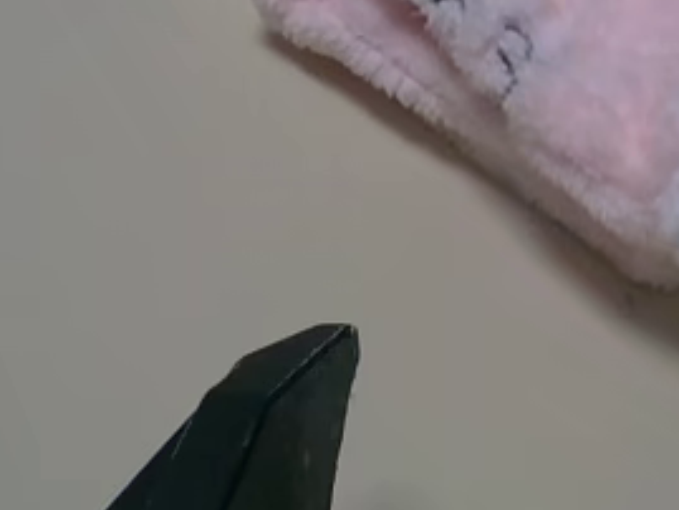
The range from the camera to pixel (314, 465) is 4.3 in.
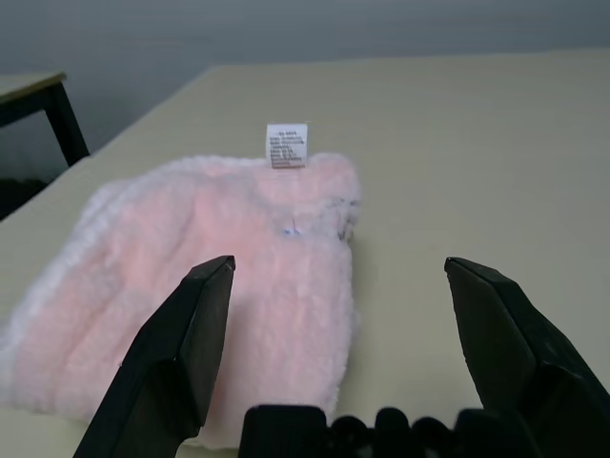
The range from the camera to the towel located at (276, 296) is 6.3 in.
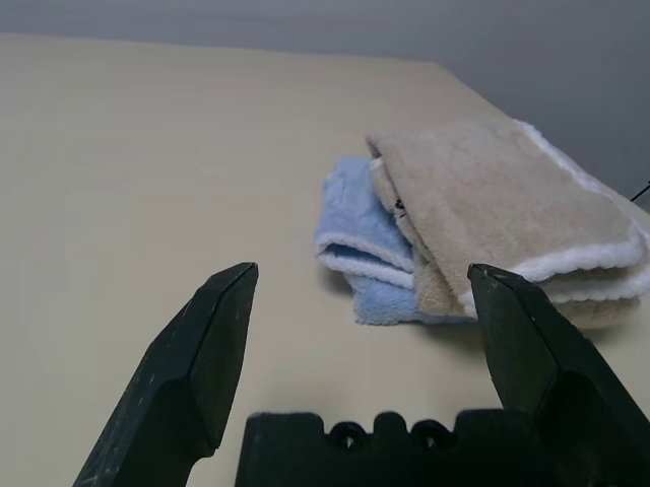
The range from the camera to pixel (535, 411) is 3.2 in.
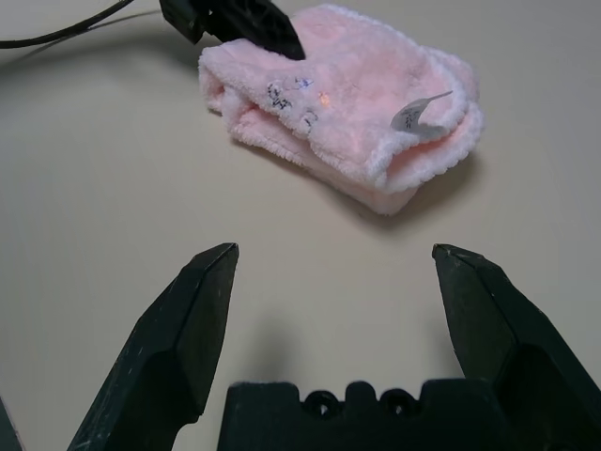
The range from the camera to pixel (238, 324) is 6.1 in.
